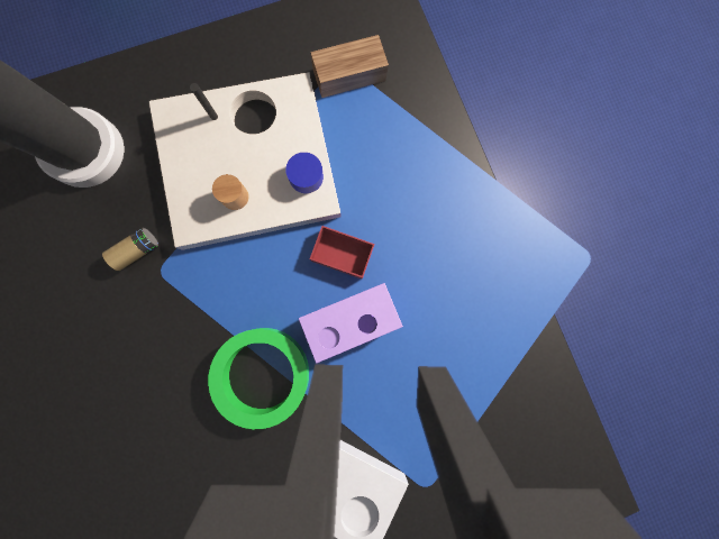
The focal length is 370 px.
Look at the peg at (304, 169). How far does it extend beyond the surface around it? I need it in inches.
0.9

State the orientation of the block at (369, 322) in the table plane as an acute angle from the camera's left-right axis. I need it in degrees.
22

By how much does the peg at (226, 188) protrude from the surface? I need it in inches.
1.2

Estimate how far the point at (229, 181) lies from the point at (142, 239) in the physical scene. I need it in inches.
4.7

